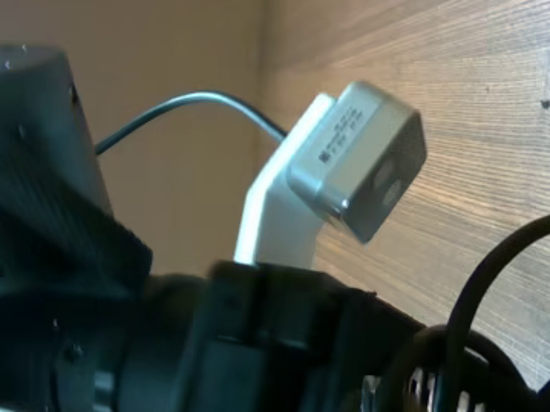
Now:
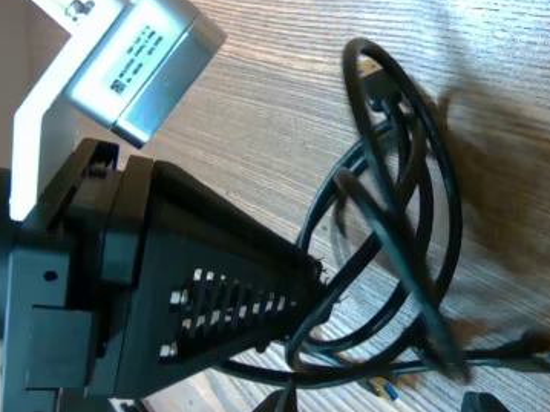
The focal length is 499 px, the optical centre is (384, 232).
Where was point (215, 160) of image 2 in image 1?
[401, 285]
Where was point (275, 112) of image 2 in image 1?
[456, 250]
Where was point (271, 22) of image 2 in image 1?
[454, 170]
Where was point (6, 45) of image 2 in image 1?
[239, 171]
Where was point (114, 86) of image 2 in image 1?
moved
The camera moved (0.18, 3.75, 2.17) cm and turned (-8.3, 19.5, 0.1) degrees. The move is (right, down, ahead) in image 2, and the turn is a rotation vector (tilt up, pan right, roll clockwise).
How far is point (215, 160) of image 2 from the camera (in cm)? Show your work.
Same point in image 1: (401, 285)
Lens distortion: small
Corrected for the turn = (401, 285) rotated by (8.3, -19.5, -0.1) degrees = (226, 213)
Disparity in y = 213 - 160 = 53 px
Pixels from centre = 213 - 232 = -19 px
Depth = (focal length * move down - pixels from centre * move ahead) / disparity = (499 * 3.75 - (-19) * 2.17) / 53 = (1871.25 - (-41.23)) / 53 = 1912.48 / 53 = 36.1 cm
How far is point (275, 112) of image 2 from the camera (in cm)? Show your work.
Same point in image 1: (456, 250)
Lens distortion: small
Corrected for the turn = (456, 250) rotated by (8.3, -19.5, -0.1) degrees = (284, 177)
Disparity in y = 177 - 112 = 65 px
Pixels from centre = 177 - 232 = -55 px
Depth = (focal length * move down - pixels from centre * move ahead) / disparity = (499 * 3.75 - (-55) * 2.17) / 65 = (1871.25 - (-119.35)) / 65 = 1990.6 / 65 = 30.6 cm
